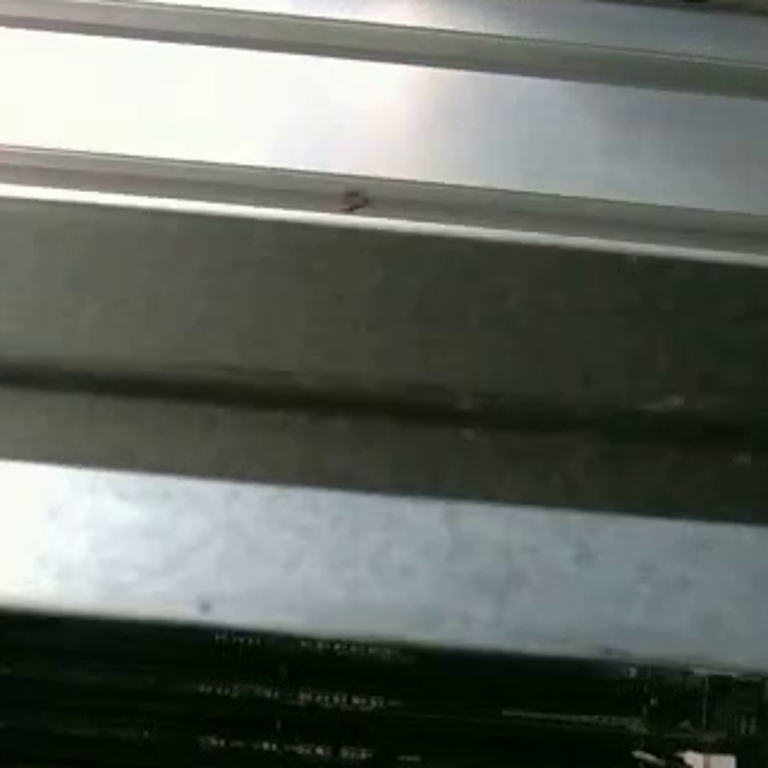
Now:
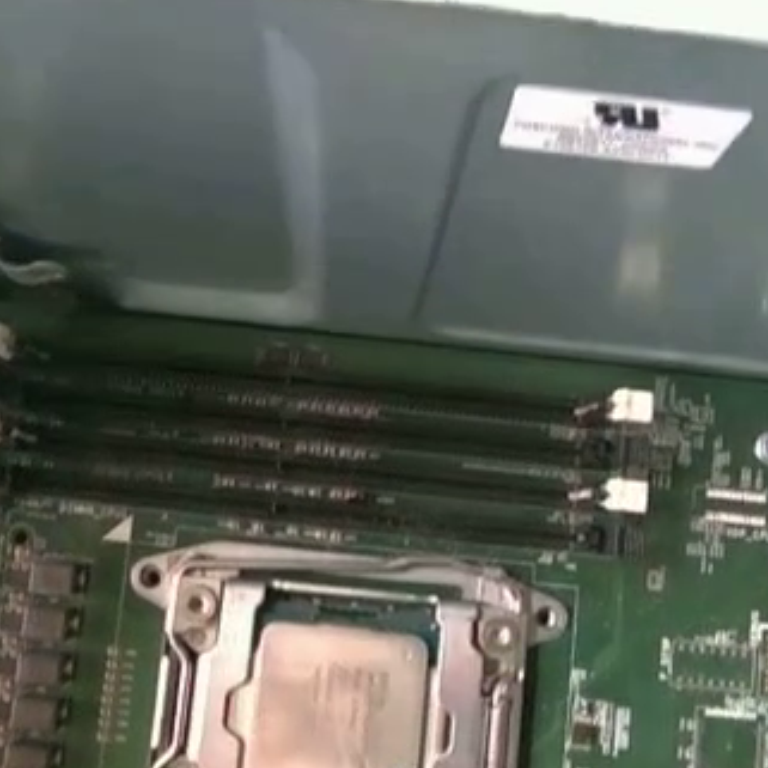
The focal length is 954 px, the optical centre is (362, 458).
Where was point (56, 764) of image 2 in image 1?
out of view
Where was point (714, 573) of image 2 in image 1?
out of view
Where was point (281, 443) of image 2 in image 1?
[281, 692]
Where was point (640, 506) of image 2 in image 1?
out of view
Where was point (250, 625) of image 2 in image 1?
out of view
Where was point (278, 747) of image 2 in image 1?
out of view
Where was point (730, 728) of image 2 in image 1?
out of view
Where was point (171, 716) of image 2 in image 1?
out of view
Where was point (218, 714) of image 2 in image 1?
out of view
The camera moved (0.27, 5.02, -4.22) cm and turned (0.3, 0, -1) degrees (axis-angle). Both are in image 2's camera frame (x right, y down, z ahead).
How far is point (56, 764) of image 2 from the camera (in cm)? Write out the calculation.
In image 1: out of view, so can't triangulate
Depth by eye ≈ 21.7 cm
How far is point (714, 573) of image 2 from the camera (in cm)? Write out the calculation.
In image 1: out of view, so can't triangulate
Depth by eye ≈ 22.8 cm
